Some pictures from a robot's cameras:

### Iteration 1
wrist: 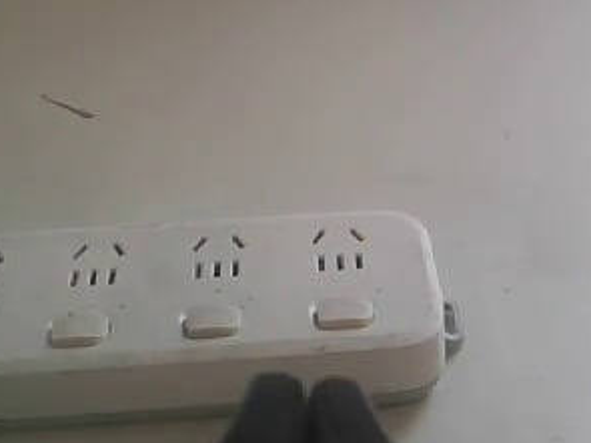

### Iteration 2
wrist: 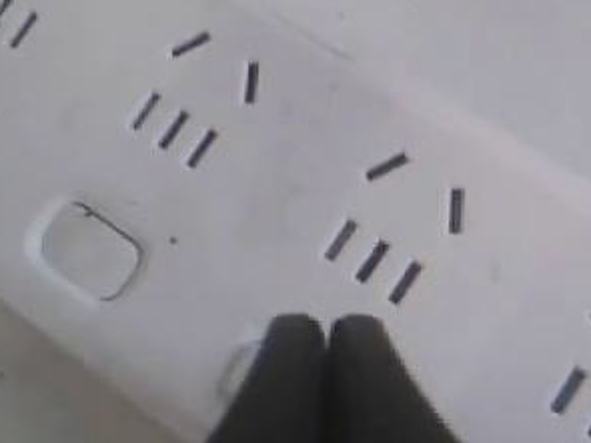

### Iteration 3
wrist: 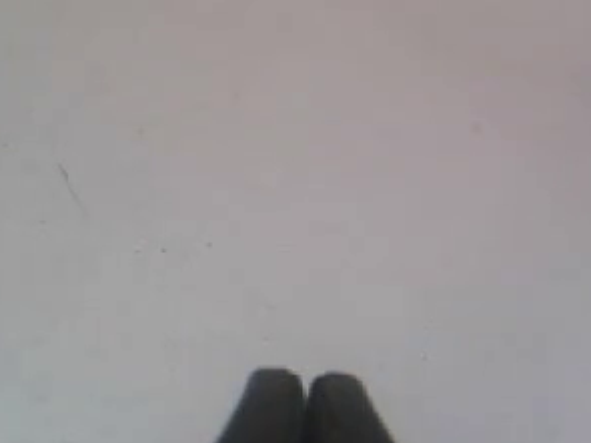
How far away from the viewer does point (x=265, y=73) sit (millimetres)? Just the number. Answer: 427
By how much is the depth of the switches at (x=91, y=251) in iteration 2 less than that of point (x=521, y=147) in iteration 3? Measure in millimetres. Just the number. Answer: 232
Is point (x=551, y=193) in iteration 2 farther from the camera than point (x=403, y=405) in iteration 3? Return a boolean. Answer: false
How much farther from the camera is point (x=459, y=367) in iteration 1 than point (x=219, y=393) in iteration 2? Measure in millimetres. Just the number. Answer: 152
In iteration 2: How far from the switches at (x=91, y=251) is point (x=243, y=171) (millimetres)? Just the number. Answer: 29
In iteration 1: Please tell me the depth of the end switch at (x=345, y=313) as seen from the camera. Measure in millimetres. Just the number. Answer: 290
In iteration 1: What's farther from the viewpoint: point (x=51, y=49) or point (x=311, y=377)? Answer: point (x=51, y=49)
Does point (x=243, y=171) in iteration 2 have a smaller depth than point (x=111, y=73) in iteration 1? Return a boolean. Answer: true
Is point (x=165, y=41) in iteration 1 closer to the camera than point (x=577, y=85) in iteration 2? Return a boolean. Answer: false
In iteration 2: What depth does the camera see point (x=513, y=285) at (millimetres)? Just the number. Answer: 150
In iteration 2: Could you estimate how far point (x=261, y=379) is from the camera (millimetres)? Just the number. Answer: 114
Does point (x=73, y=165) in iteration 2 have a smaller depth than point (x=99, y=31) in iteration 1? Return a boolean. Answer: true
